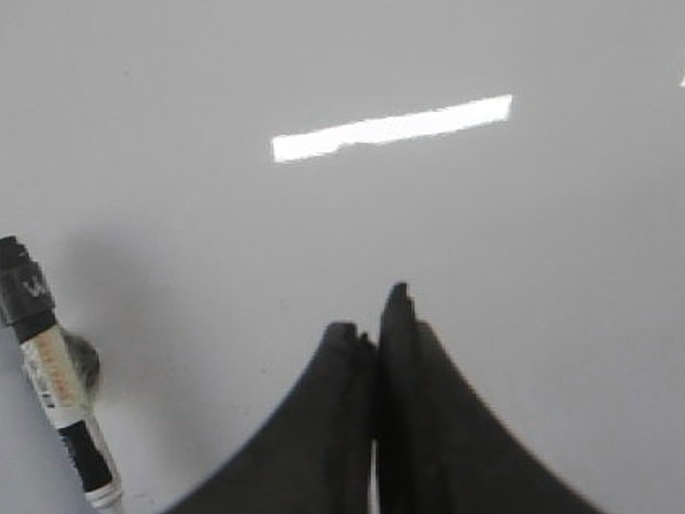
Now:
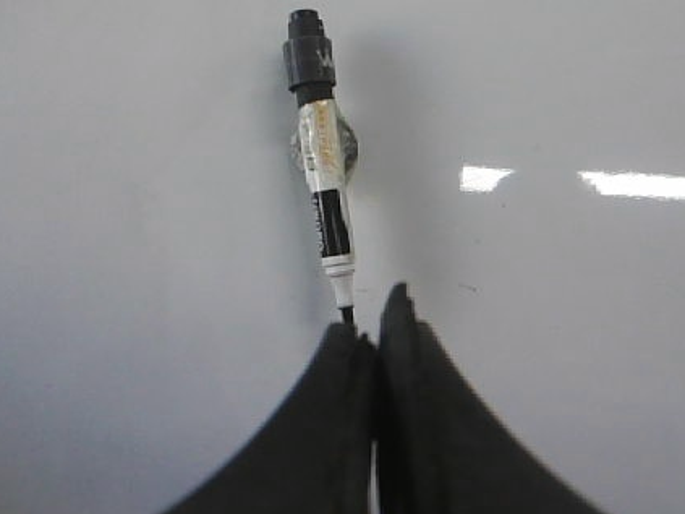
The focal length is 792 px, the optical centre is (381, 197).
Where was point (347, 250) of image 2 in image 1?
[109, 478]
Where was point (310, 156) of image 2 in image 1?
[45, 393]
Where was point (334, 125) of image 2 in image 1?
[64, 352]
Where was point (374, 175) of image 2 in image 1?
[123, 374]
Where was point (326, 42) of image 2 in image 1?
[32, 269]
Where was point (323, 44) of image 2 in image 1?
[29, 273]
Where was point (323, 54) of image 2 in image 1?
[31, 284]
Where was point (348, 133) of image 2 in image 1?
[82, 351]
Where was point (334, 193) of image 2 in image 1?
[80, 426]
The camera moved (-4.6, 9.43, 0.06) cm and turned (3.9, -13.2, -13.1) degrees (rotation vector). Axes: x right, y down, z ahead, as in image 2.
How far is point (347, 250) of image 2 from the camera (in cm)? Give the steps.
In image 1: (109, 478)
Lens distortion: small
With the camera's turn undone = (109, 478) rotated by (-3.9, 13.2, 13.1) degrees = (236, 474)
Shift in y = 474 − 250 = 224 px
Pixels from centre = 474 − 197 = 277 px
Depth = (focal length × move down − pixels from centre × move ahead) / shift = (792 × 9.43 − 277 × 0.06) / 224 = (7468.56 − 16.62) / 224 = 7451.94 / 224 = 33.3 cm
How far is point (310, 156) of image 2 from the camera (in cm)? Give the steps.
In image 1: (45, 393)
Lens distortion: small
With the camera's turn undone = (45, 393) rotated by (-3.9, 13.2, 13.1) degrees = (201, 377)
Shift in y = 377 − 156 = 221 px
Pixels from centre = 377 − 197 = 180 px
Depth = (focal length × move down − pixels from centre × move ahead) / shift = (792 × 9.43 − 180 × 0.06) / 221 = (7468.56 − 10.8) / 221 = 7457.76 / 221 = 33.7 cm
